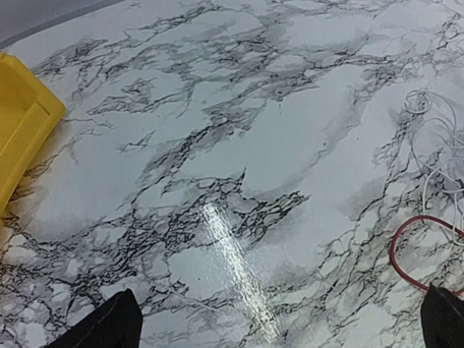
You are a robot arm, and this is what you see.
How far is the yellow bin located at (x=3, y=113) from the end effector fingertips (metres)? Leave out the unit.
0.351
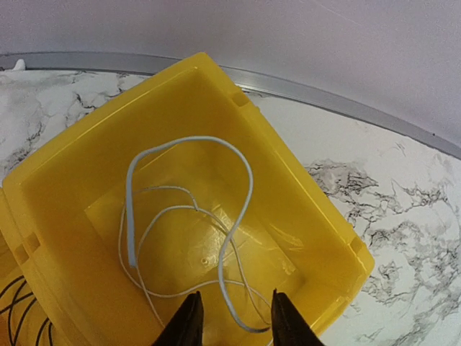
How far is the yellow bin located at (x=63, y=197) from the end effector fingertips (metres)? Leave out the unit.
0.107
